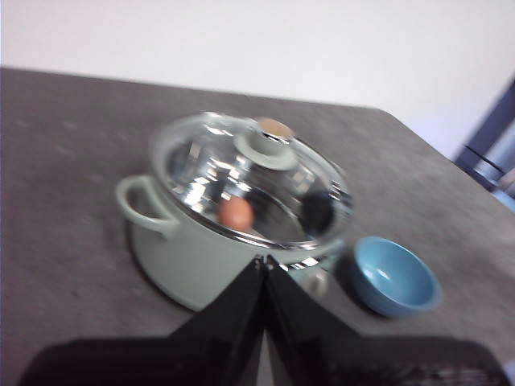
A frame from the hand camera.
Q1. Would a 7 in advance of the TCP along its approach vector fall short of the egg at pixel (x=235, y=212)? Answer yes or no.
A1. Yes.

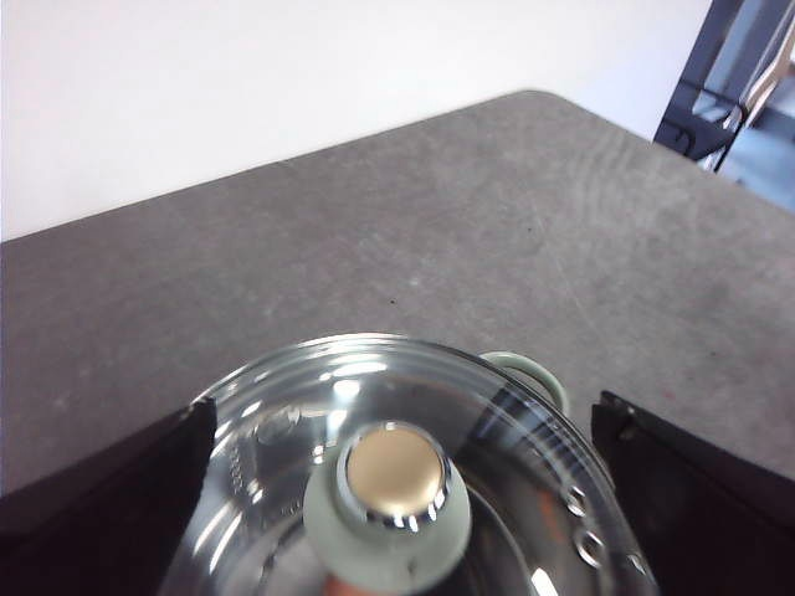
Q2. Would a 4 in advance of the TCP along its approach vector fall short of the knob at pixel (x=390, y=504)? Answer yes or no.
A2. No.

